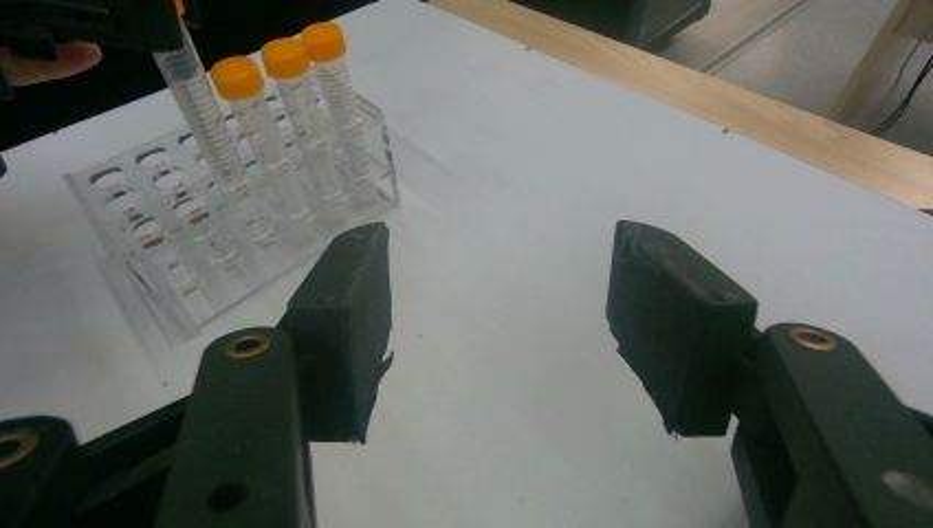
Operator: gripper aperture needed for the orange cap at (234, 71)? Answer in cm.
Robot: 1.9 cm
